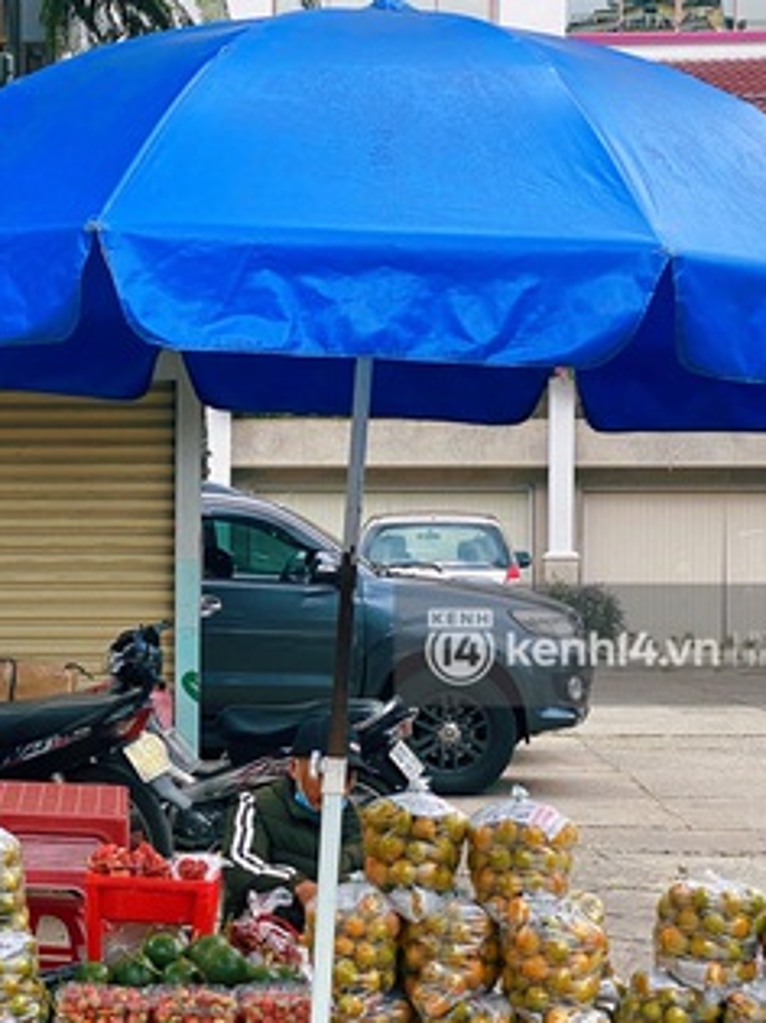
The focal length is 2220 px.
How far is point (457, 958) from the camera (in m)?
6.020
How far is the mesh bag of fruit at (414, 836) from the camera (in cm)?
609.4
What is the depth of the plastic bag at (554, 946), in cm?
594.1
